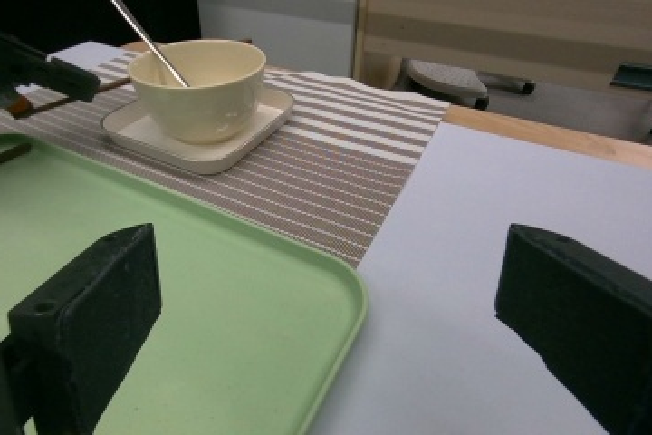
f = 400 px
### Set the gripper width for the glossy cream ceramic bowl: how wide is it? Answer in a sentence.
Edge to edge, the glossy cream ceramic bowl spans 4.0 inches.

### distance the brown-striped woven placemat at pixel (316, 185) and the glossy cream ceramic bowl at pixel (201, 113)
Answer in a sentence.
The segment joining the brown-striped woven placemat at pixel (316, 185) and the glossy cream ceramic bowl at pixel (201, 113) has a length of 4.4 inches.

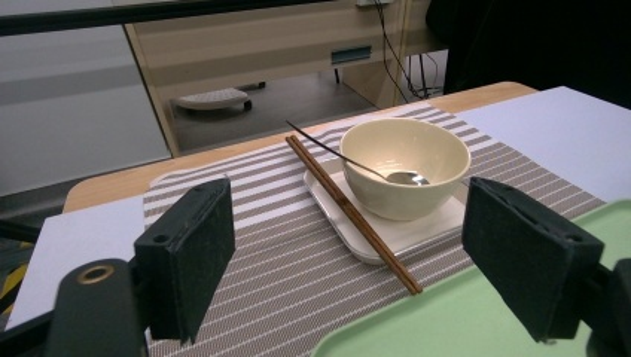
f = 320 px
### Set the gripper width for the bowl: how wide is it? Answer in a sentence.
Edge to edge, the bowl spans 4.3 inches.

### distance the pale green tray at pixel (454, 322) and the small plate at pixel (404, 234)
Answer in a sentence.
The segment joining the pale green tray at pixel (454, 322) and the small plate at pixel (404, 234) has a length of 3.5 inches.

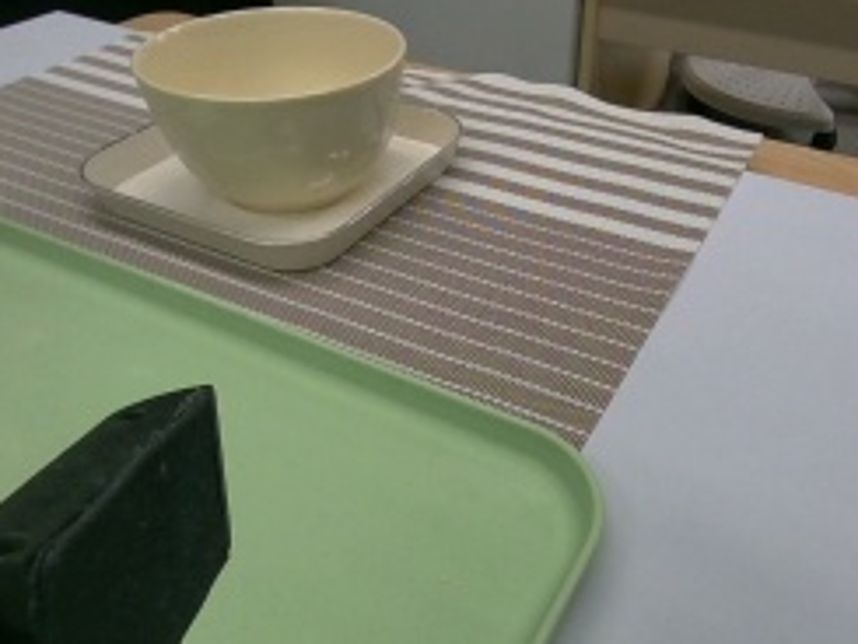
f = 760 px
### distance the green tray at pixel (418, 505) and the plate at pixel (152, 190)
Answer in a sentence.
The segment joining the green tray at pixel (418, 505) and the plate at pixel (152, 190) has a length of 9.5 inches.

